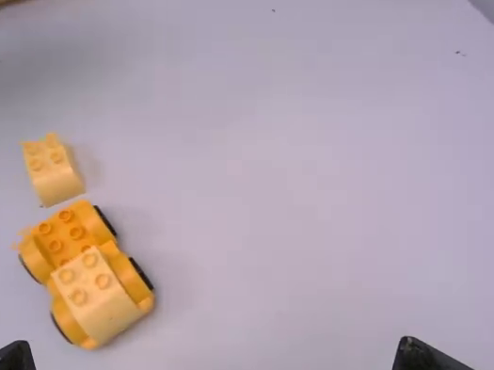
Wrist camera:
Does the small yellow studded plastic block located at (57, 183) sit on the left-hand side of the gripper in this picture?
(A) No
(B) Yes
(B)
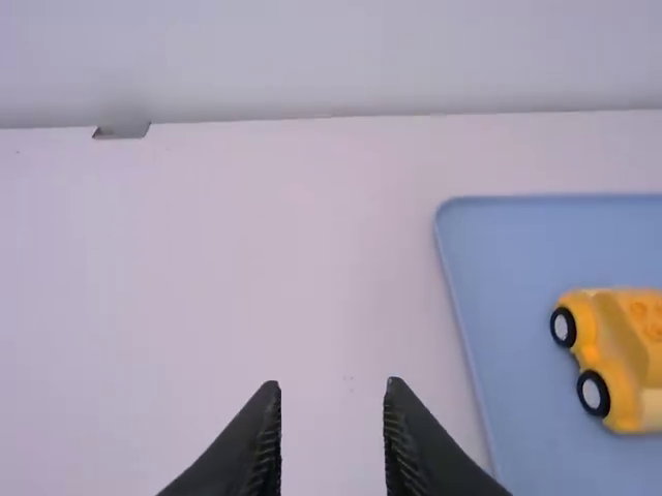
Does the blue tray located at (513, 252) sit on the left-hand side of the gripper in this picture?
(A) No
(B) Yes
(A)
